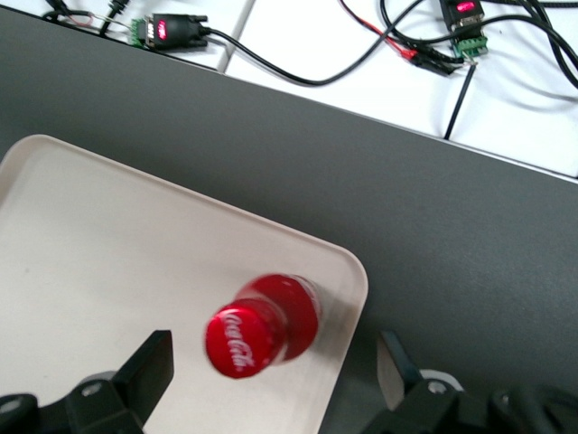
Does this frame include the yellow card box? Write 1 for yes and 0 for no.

0

left/right + up/down from the gripper's centerline to the bottle at [262, 327]
(Use can't see it if it's out of view.)

Left 0.2 cm, up 1.5 cm.

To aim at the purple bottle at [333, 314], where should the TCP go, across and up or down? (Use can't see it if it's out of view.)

can't see it

